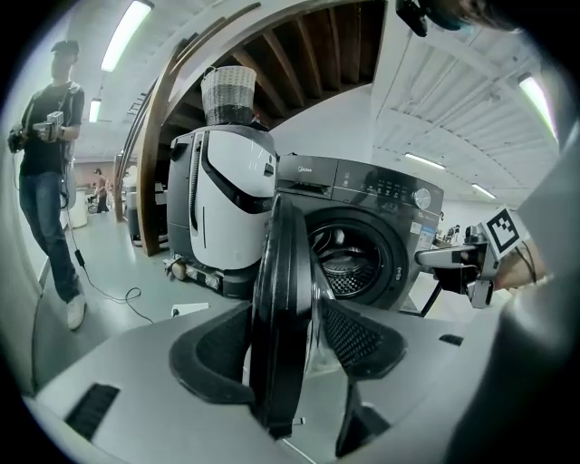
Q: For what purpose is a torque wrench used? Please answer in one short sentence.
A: A torque wrench is used to tighten fasteners to a specified torque.
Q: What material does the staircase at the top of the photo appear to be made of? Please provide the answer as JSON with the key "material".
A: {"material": "wood"}
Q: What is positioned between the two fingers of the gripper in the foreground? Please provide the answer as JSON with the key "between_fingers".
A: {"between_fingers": "a dark, rounded object that appears to be the washing machine's open door"}
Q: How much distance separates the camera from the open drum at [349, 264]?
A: From the viewpoint of this photo, the open drum at [349, 264] is 487mm away.
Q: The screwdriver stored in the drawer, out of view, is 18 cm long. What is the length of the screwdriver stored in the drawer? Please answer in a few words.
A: 18 cm long
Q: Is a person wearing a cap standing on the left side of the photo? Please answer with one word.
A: Yes
